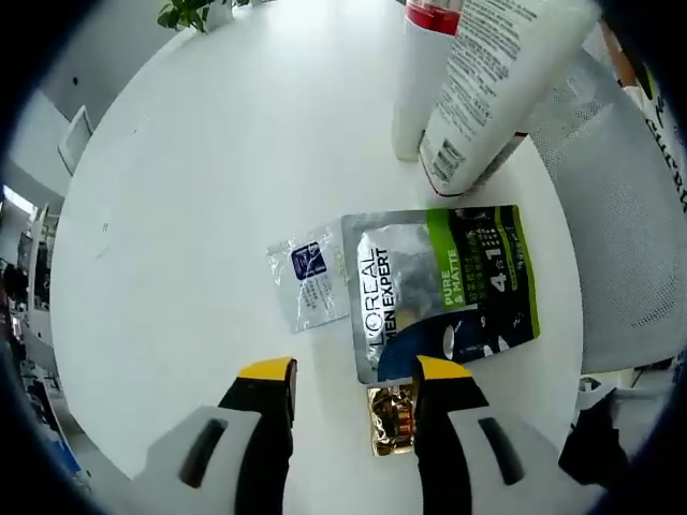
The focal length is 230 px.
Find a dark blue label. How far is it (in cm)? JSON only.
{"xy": [308, 262], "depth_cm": 15.8}
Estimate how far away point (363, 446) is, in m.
0.126
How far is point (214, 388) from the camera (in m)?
0.139
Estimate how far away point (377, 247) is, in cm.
15.6
